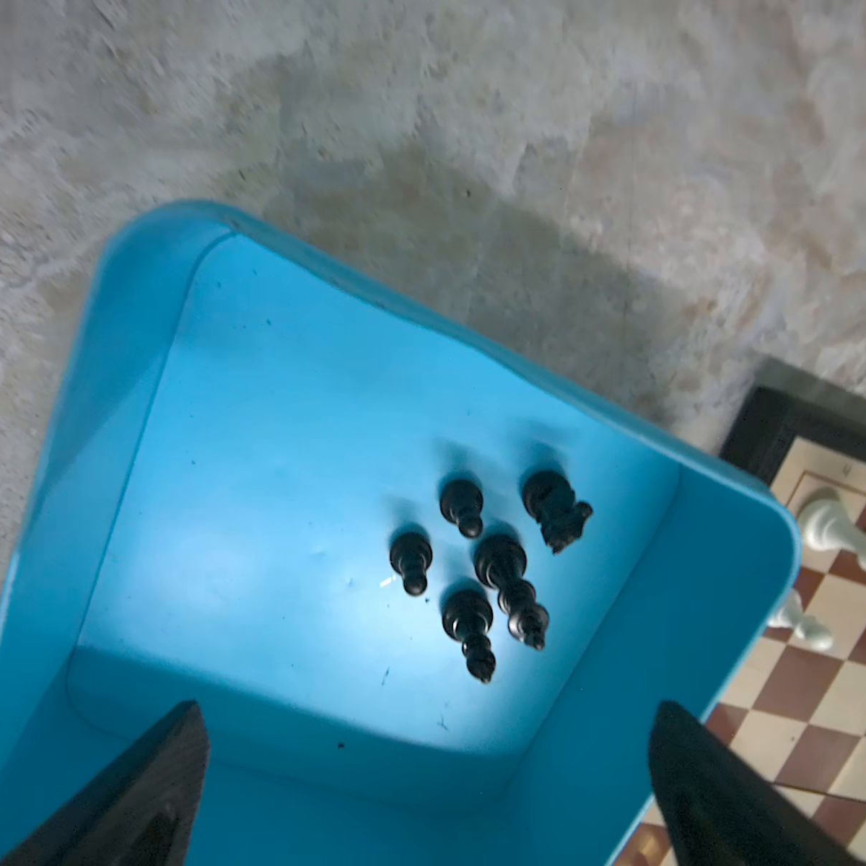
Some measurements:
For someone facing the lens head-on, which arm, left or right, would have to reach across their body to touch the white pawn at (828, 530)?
Right
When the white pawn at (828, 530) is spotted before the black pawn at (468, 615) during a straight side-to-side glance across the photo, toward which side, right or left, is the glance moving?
Left
